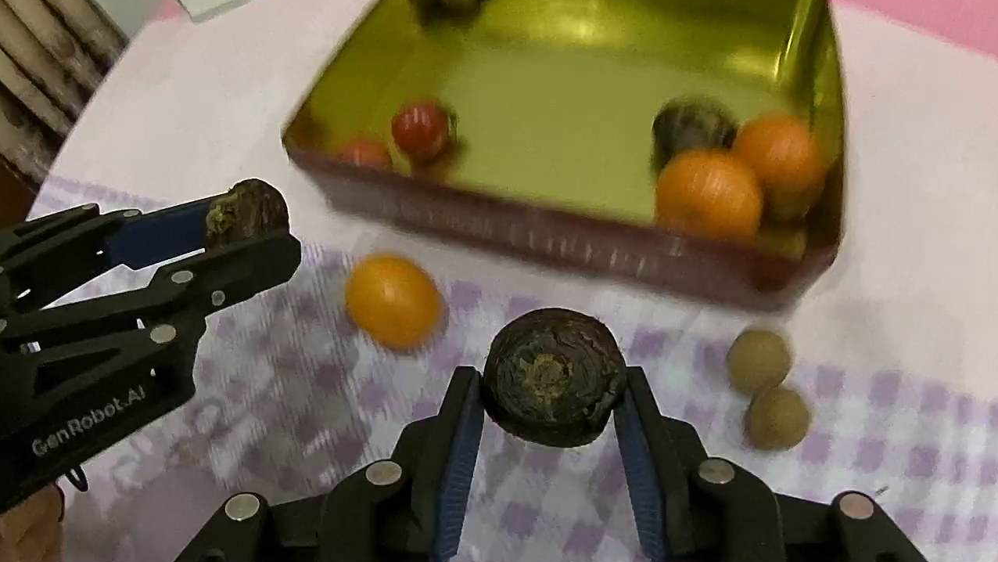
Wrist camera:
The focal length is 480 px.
- Identify which is larger in the physical world, the dark wrinkled fruit at (556, 371) or the small brown fruit at (777, 420).
= dark wrinkled fruit
- State which way the small brown fruit at (777, 420) must move sideways for it to be horizontally centred in the photo.
= left
- Taking the orange at (395, 304) as the fixed target, in which direction, right or left, must the small brown fruit at (777, 420) travel within the frame?
= left
- quick one: does the orange at (395, 304) move right or left to get to the gold tin tray at (582, 35)?
= right
- Can you tell me if the small brown fruit at (777, 420) is right or left of the dark wrinkled fruit at (556, 371) in this shot?
= right
- Is the orange at (395, 304) thinner than 4 inches in width?
= yes
- The dark wrinkled fruit at (556, 371) is where the orange at (395, 304) needs to go. Does it have to move closer to the camera or farther from the camera?
= closer
- Taking the orange at (395, 304) as the starting point, is the small brown fruit at (777, 420) up or down in the frame?
= down
